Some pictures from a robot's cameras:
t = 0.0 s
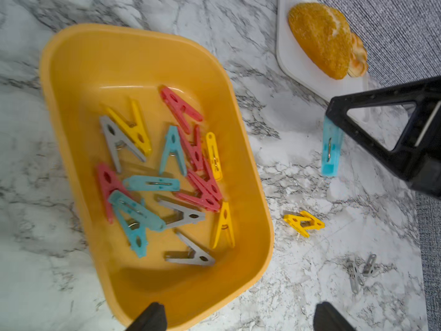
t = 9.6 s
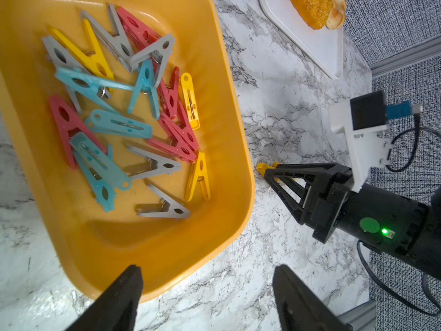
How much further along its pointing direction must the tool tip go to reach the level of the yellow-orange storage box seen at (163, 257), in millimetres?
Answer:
roughly 49 mm
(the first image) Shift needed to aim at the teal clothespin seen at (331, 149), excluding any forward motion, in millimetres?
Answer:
right 93 mm, up 30 mm
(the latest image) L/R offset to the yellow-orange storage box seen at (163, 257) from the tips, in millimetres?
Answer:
left 35 mm
